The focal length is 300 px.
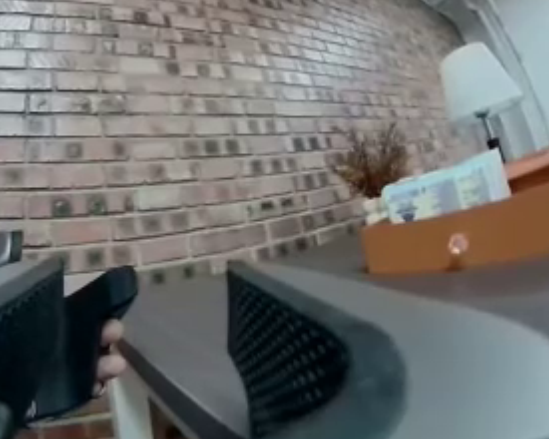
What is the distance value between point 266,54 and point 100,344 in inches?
36.79

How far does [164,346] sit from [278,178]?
2.107 ft

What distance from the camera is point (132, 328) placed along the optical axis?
263 millimetres

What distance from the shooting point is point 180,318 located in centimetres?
30.0

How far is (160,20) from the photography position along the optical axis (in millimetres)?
650

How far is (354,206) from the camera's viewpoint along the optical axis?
1.024 m

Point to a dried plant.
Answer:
(368, 156)

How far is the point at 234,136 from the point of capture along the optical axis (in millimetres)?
752

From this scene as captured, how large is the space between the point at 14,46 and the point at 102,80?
22.1 centimetres

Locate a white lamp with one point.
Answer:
(476, 86)

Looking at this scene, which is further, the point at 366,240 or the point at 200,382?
the point at 366,240

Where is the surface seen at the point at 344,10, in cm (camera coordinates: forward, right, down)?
(132.9, 42.0, -95.3)

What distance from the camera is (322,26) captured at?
1.150 m

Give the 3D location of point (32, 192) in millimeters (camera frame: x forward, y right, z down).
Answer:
(431, -423, -22)

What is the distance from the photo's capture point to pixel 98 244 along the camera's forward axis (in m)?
0.511

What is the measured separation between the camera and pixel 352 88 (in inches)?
46.00

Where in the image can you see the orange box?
(472, 212)

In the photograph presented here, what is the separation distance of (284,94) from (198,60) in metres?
0.298

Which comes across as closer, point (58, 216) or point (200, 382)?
point (200, 382)

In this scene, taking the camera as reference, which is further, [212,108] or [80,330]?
[212,108]
